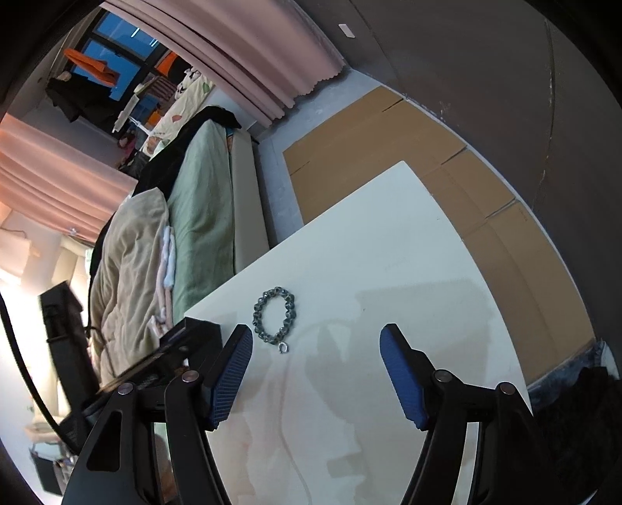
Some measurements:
If you stretched a string from point <293, 319> straight to point <403, 115>, how long would it be?
a) 9.1 in
b) 38.5 in
c) 18.7 in
-> b
If you stretched a string from point <212, 280> straight to point <264, 441>, how long would it be?
a) 28.9 in
b) 16.0 in
-> b
If you stretched a string from point <461, 262> straight to point <230, 219>, how long would it be?
a) 14.9 in
b) 50.0 in
c) 91.5 in
d) 27.3 in
-> d
Let me know the depth of point <403, 115>.
a) 17.0 in
b) 32.0 in
c) 9.0 in
d) 4.8 in
-> b
How far is point <264, 441> from me, looking through this camera?
a) 5.9 in
b) 8.6 in
-> b
